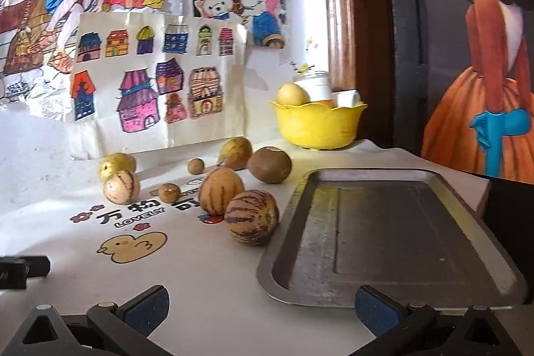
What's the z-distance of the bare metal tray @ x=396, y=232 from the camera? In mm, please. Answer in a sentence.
The distance between the lens and the bare metal tray @ x=396, y=232 is 259 mm.

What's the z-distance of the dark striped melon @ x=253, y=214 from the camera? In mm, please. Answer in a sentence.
The distance between the lens and the dark striped melon @ x=253, y=214 is 238 mm.

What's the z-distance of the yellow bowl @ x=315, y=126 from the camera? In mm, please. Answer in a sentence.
The distance between the lens and the yellow bowl @ x=315, y=126 is 534 mm.

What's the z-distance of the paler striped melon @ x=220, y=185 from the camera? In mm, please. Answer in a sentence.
The distance between the lens and the paler striped melon @ x=220, y=185 is 298 mm.

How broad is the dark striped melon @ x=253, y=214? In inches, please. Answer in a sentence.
Measured across, the dark striped melon @ x=253, y=214 comes to 1.9 in.

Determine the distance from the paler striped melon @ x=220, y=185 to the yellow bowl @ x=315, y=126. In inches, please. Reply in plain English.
Straight-line distance, the paler striped melon @ x=220, y=185 to the yellow bowl @ x=315, y=126: 12.3 in.

